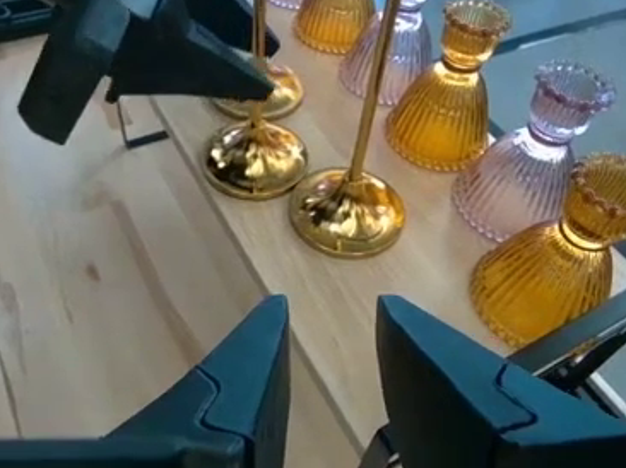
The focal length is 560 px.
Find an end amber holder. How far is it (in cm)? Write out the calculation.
Location: (437, 123)
Endpoints: (420, 164), (501, 8)
Size in pixels = √((501 − 420)² + (164 − 8)²) = 176 px
True size ≈ 10.1 cm
Depth = focal length × true size / size in pixels = 560 × 10.1 / 176 = 32.1 cm
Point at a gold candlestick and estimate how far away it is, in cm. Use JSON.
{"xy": [346, 202], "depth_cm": 31.2}
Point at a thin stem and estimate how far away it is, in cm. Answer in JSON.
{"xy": [390, 12], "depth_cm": 24.7}
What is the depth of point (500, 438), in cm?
5.8
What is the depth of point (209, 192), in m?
0.331
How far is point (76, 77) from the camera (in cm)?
19.3
